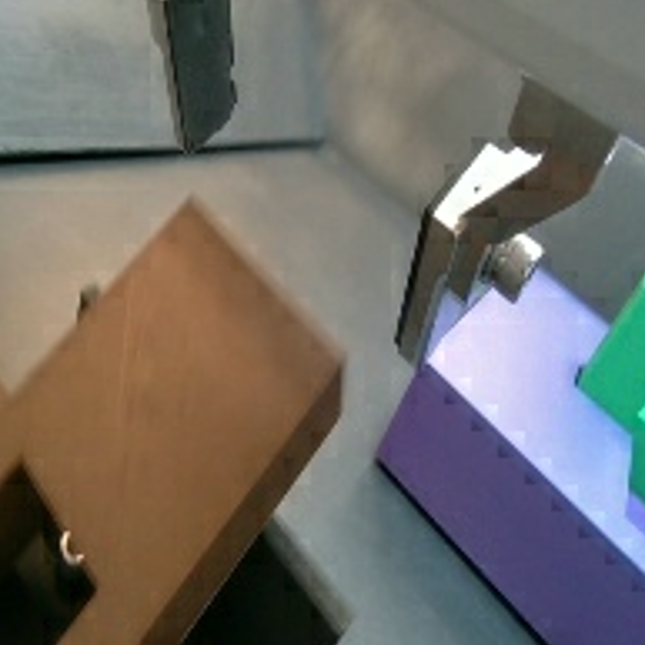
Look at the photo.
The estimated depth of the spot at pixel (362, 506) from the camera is 250 millimetres.
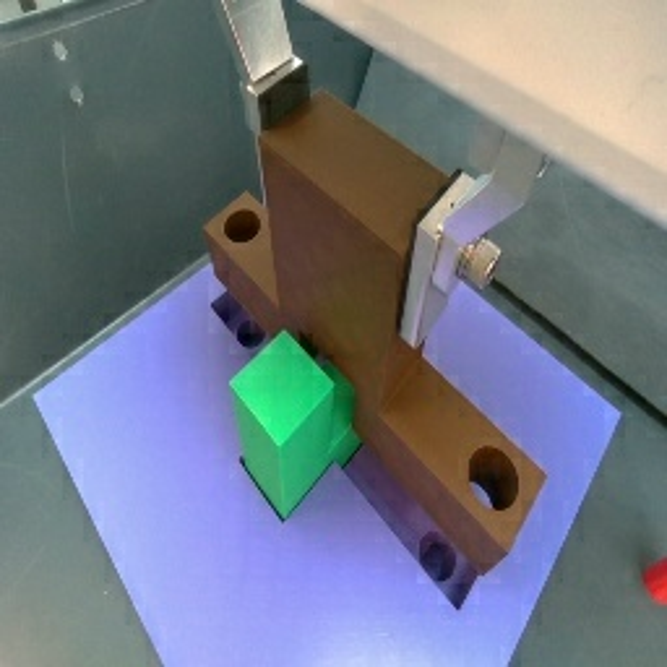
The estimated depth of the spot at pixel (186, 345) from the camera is 235 millimetres.
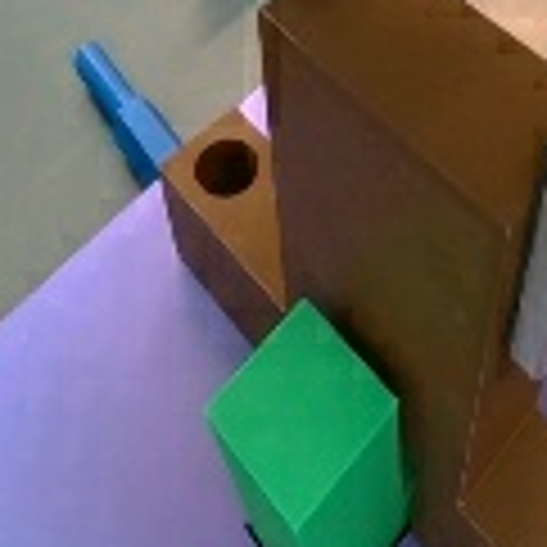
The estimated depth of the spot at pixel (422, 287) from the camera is 139 millimetres.
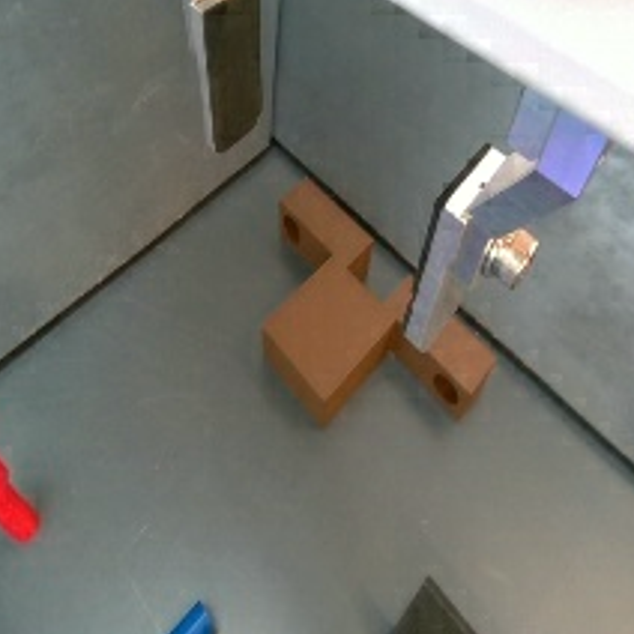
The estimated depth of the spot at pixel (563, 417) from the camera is 330 millimetres.
